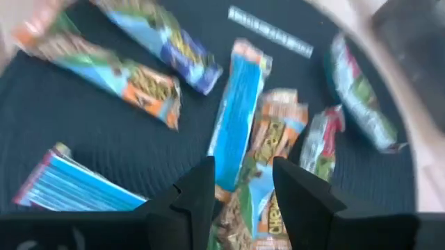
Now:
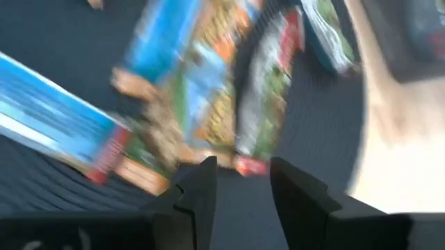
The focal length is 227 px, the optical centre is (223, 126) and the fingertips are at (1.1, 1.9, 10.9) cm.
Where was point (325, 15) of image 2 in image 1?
[363, 101]
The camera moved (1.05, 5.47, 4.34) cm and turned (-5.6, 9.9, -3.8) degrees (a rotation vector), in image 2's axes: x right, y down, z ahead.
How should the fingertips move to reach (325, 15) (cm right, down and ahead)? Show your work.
Match in image 1: (363, 101)
Lens distortion: small
Without the rotation = (363, 101) rotated by (5.6, -9.9, 3.8) degrees = (317, 89)
Parallax in y = 89 − 15 = 74 px
Pixels from centre = 89 − 126 = -37 px
Depth = (focal length × move down − pixels from centre × move ahead) ÷ parallax = (227 × 5.47 − (-37) × 4.34) ÷ 74 = (1241.69 − (-160.58)) ÷ 74 = 1402.27 ÷ 74 = 18.9 cm
Right of the camera = (x − centre x) × depth ÷ focal length = (325 − 223) × 18.9 ÷ 227 = 8.5 cm
Down from the camera = (y − centre y) × depth ÷ focal length = (15 − 126) × 18.9 ÷ 227 = -9.2 cm
From the fingertips = (right, down, depth) − fingertips = (8.5, -9.2, 18.9) − (1.1, 1.9, 10.9) = (7.4, -11.1, 8.0) cm
Between the fingers? no
